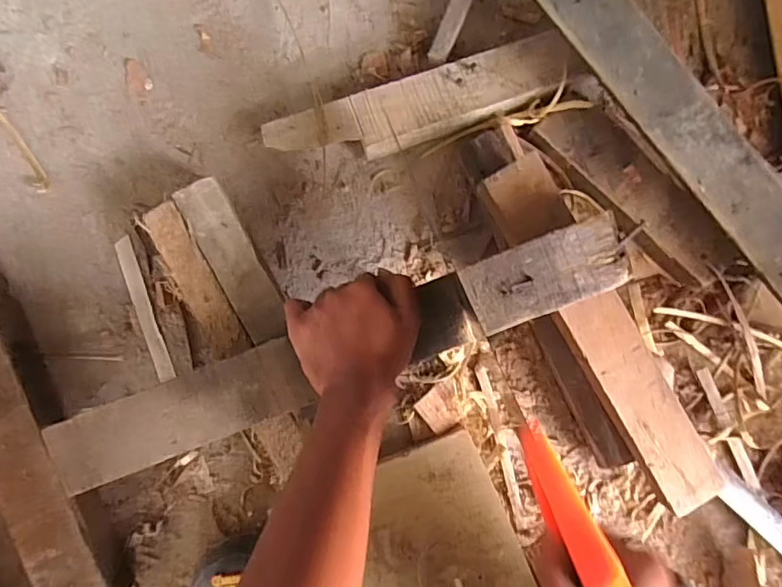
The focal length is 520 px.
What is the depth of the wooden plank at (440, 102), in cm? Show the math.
Edge pixels: (267, 148), (571, 48)
Actual span ≈ 32.4 cm
Span in the image = √((571 - 267)² + (148 - 48)²) = 320 px
Distance = focal length · actual span / span in the image = 520 · 32.4 / 320 = 52.6 cm
